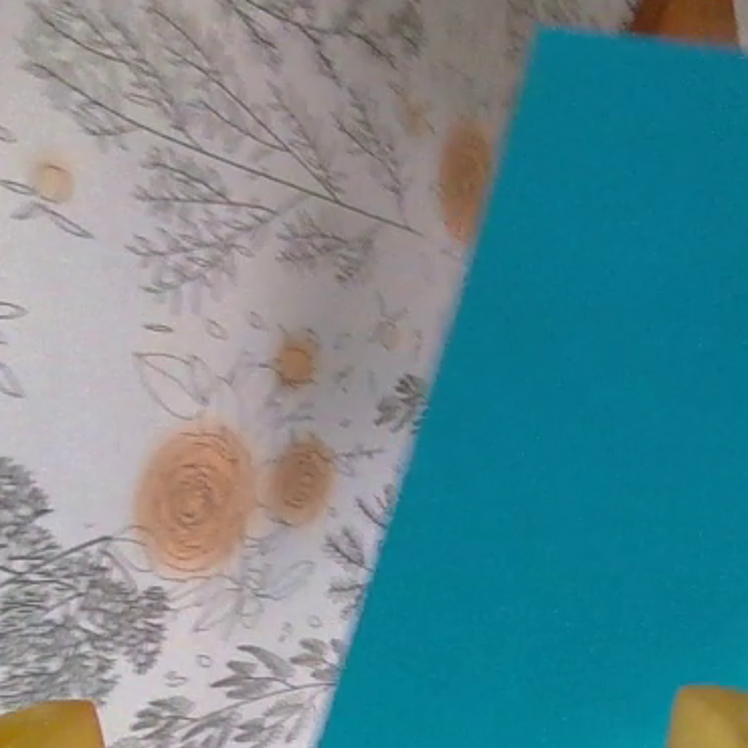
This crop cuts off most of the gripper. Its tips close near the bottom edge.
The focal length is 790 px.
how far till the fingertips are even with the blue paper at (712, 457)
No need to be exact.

0.08 m along the approach axis.

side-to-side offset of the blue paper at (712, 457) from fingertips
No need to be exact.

0.07 m to the right, more or less.

